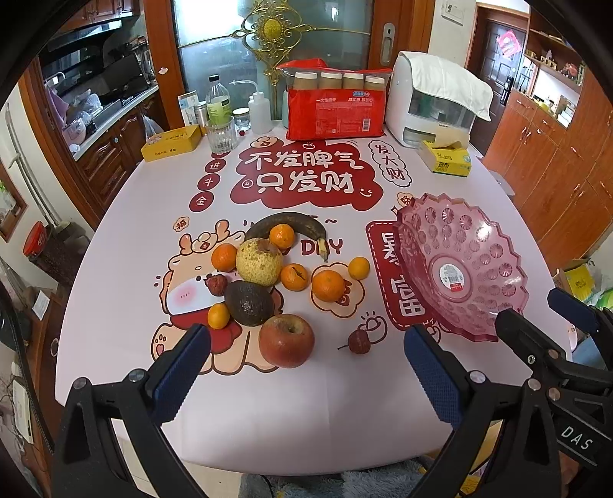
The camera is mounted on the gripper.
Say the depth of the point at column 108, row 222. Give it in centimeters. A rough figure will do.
roughly 43 cm

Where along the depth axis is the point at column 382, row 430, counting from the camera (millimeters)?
roughly 233 mm

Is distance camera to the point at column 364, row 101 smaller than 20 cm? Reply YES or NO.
NO

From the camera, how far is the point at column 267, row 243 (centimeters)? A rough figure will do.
roughly 34 cm

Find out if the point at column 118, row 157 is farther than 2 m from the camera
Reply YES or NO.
NO

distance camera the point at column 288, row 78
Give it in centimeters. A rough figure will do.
roughly 45 cm

